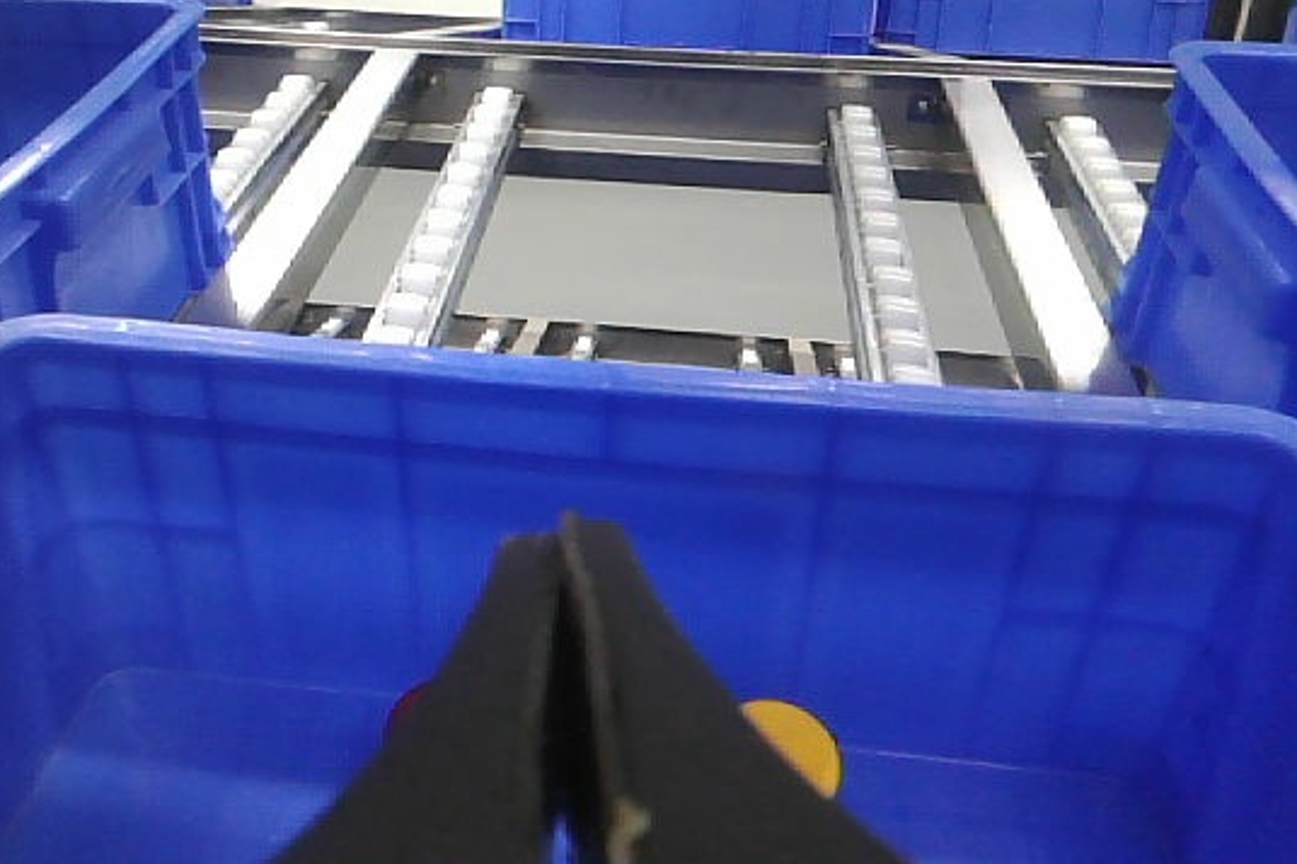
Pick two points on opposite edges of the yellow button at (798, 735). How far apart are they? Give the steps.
True size ~ 3.1 cm
Edges: (763, 700), (841, 778)
Size in pixels = sqrt((841 - 763)**2 + (778 - 700)**2) = 110 px
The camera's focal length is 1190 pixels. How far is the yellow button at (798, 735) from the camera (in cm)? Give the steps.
Depth = focal length * true size / size in pixels = 1190 * 3.1 / 110 = 33.5 cm
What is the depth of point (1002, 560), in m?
0.389
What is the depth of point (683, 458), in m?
0.383
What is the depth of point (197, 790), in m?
0.432
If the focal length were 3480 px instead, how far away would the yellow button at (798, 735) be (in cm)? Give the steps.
Depth = focal length * true size / size in pixels = 3480 * 3.1 / 110 = 98.1 cm
